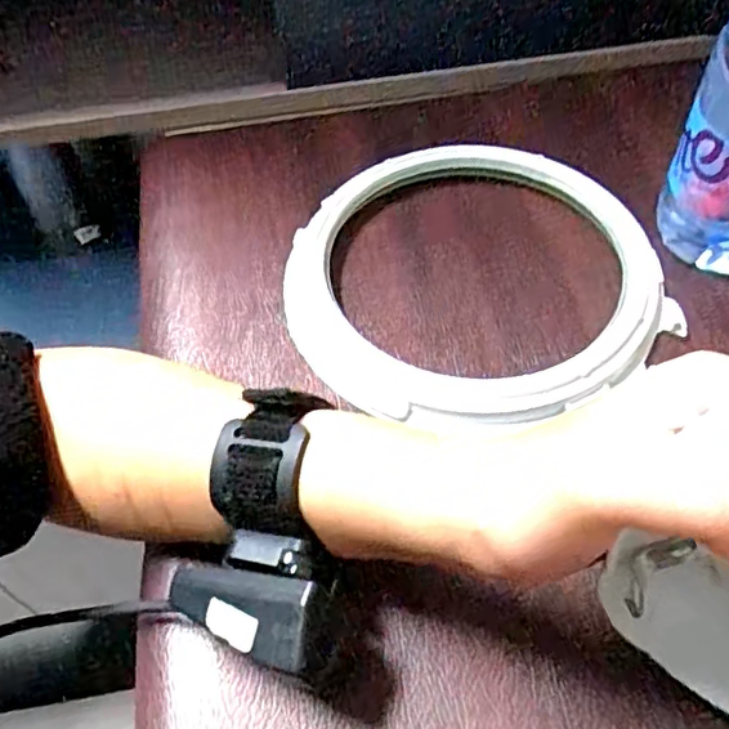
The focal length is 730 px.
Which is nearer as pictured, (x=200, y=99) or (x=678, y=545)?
(x=678, y=545)

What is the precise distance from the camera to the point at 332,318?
0.385 metres

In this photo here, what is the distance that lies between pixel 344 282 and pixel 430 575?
0.597 ft

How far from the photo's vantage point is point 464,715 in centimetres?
27.9

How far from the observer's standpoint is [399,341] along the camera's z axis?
39.3 cm

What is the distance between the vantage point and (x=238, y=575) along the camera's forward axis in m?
0.262

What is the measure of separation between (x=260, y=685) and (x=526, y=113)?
45.5 cm

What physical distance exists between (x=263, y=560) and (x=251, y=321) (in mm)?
169

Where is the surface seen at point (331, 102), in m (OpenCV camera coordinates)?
(-0.023, -0.187, 0.517)

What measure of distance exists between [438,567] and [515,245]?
8.09 inches

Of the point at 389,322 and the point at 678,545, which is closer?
the point at 678,545

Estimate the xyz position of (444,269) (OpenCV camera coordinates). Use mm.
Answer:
(47, -55, 420)

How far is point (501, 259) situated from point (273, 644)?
26.0cm

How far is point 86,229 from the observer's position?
0.598 metres

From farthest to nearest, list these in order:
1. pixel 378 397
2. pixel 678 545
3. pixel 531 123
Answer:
pixel 531 123 → pixel 378 397 → pixel 678 545

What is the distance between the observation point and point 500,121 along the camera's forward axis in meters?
0.564

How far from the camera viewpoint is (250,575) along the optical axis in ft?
0.855

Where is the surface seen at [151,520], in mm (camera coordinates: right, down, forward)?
(-84, 62, 287)

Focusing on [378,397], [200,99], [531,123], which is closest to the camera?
[378,397]

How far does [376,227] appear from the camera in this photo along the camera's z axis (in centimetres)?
43.8

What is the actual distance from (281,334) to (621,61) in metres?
0.344

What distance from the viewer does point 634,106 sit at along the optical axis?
1.876 ft

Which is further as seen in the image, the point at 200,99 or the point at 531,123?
the point at 531,123
